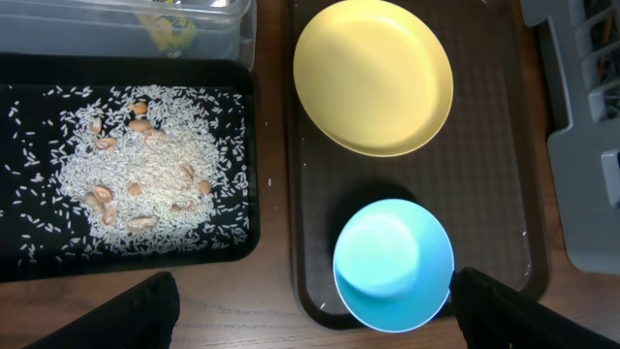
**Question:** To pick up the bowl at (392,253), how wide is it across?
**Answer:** 0.115 meters

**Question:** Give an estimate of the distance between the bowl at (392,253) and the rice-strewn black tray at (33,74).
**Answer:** That's roughly 0.381 meters.

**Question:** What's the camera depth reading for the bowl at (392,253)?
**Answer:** The camera is 0.327 meters from the bowl at (392,253).

